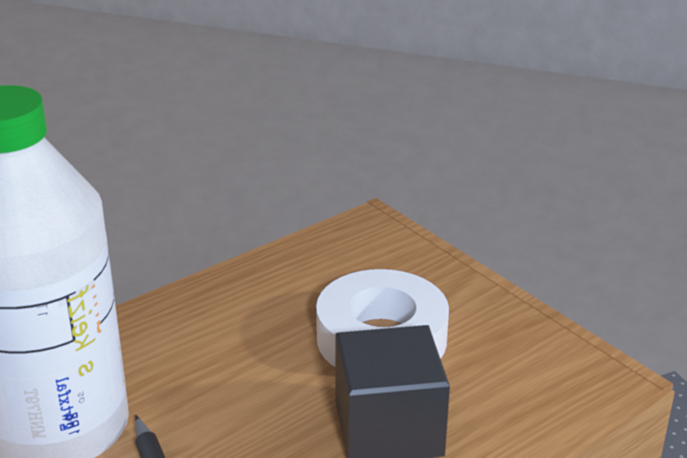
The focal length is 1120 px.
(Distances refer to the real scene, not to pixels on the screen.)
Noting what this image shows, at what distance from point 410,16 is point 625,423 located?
11.044 ft

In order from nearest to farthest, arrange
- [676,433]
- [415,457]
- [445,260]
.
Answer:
[415,457] → [445,260] → [676,433]

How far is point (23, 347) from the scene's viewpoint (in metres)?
0.427

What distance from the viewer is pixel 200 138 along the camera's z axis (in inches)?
129.43

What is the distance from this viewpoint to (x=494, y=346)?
1.750 ft

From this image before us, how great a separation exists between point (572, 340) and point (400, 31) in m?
3.338

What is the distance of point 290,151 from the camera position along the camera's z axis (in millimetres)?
3223

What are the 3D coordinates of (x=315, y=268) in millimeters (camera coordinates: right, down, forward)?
(-14, 21, 588)

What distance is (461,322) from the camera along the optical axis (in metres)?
0.549

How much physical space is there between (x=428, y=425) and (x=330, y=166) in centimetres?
270.4

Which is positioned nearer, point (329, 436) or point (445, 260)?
point (329, 436)

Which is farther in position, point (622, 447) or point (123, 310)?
point (123, 310)

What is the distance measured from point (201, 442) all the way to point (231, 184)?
8.546 feet

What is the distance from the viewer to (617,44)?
141.02 inches

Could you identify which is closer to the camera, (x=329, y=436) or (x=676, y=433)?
(x=329, y=436)

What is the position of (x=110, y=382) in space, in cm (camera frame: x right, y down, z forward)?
(-9.6, 6.3, 46.2)

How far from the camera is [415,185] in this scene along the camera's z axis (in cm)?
305.9

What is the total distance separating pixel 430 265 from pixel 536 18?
3163 millimetres

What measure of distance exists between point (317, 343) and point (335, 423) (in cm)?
5.6

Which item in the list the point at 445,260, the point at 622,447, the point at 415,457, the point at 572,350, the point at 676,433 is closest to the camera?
the point at 415,457

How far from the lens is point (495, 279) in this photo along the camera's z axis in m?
0.579

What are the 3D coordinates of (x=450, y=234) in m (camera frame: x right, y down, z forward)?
(0.273, 0.014, 2.850)

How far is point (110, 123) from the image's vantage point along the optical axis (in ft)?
11.046
